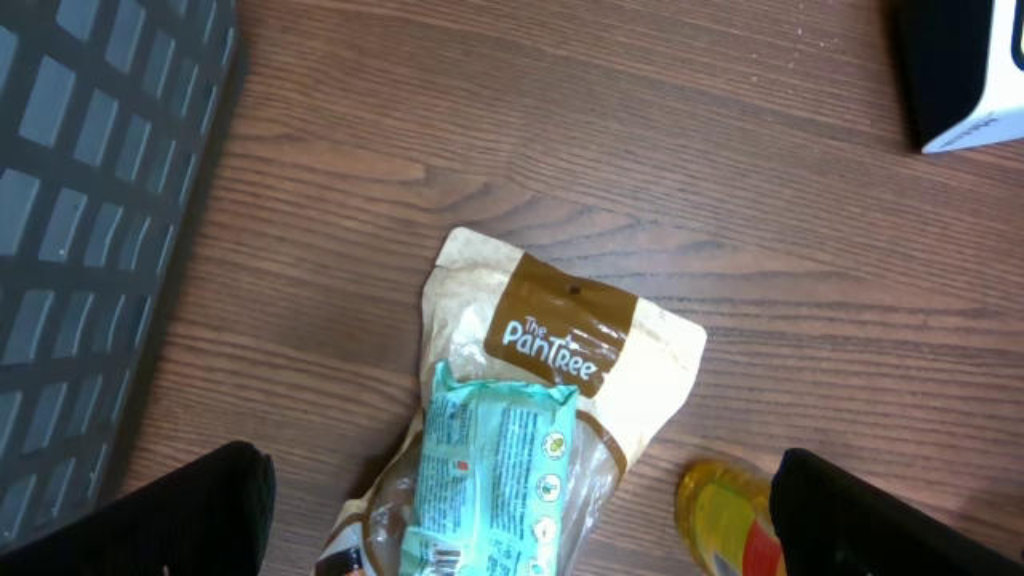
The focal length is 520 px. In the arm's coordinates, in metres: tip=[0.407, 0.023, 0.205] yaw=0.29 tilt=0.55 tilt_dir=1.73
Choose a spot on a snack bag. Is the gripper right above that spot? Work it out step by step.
Snack bag: pixel (532, 325)
Spot straight below the gripper: (486, 389)
Gap right in the picture: about 0.023 m
Gap up in the picture: about 0.031 m
Picture right, in the arm's axes = (cos(yaw), sin(yaw)) = (cos(0.29), sin(0.29)) = (0.958, 0.286)
Picture up, in the arm's axes = (-sin(yaw), cos(yaw)) = (-0.286, 0.958)
Move = gap right * picture right + gap up * picture up = 0.023 * (0.958, 0.286) + 0.031 * (-0.286, 0.958) = (0.013, 0.036) m
Goal = tip + move = (0.407, 0.023) + (0.013, 0.036) = (0.420, 0.059) m
Length of the move = sqrt(0.013^2 + 0.036^2) = 0.038 m
Lined up (within 0.02 m)? 0.038 >= 0.02, so no
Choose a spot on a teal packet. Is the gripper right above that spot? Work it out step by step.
Teal packet: pixel (485, 522)
Spot straight below the gripper: (486, 389)
Gap right in the picture: about 0.000 m
Gap up in the picture: about -0.063 m
Picture right, in the arm's axes = (cos(yaw), sin(yaw)) = (cos(0.29), sin(0.29)) = (0.958, 0.286)
Picture up, in the arm's axes = (-sin(yaw), cos(yaw)) = (-0.286, 0.958)
Move = gap right * picture right + gap up * picture up = 0.000 * (0.958, 0.286) + (-0.063) * (-0.286, 0.958) = (0.018, -0.060) m
Goal = tip + move = (0.407, 0.023) + (0.018, -0.060) = (0.425, -0.037) m
Length of the move = sqrt(0.018^2 + (-0.060)^2) = 0.063 m
Lined up (within 0.02 m)? 0.063 >= 0.02, so no
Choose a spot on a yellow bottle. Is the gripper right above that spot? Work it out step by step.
Yellow bottle: pixel (724, 517)
Spot straight below the gripper: (486, 389)
Gap right in the picture: about 0.117 m
Gap up in the picture: about -0.063 m
Picture right, in the arm's axes = (cos(yaw), sin(yaw)) = (cos(0.29), sin(0.29)) = (0.958, 0.286)
Picture up, in the arm's axes = (-sin(yaw), cos(yaw)) = (-0.286, 0.958)
Move = gap right * picture right + gap up * picture up = 0.117 * (0.958, 0.286) + (-0.063) * (-0.286, 0.958) = (0.130, -0.027) m
Goal = tip + move = (0.407, 0.023) + (0.130, -0.027) = (0.537, -0.004) m
Length of the move = sqrt(0.130^2 + (-0.027)^2) = 0.133 m
Lined up (within 0.02 m)? 0.133 >= 0.02, so no
